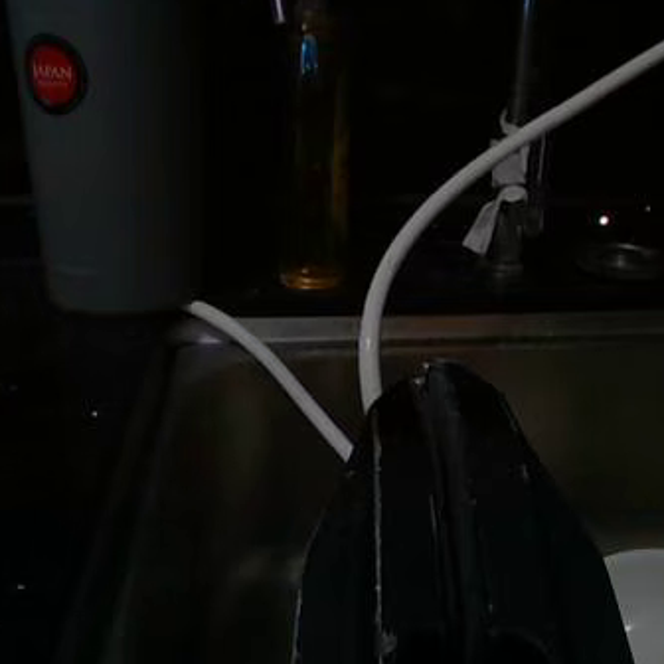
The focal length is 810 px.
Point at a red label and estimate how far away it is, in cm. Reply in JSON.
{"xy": [56, 70], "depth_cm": 48.1}
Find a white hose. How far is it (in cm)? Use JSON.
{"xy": [200, 309], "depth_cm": 56.4}
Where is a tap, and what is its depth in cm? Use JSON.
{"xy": [520, 218], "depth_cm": 59.3}
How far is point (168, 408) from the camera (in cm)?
48.2
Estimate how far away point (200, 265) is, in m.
0.569
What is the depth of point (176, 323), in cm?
56.9
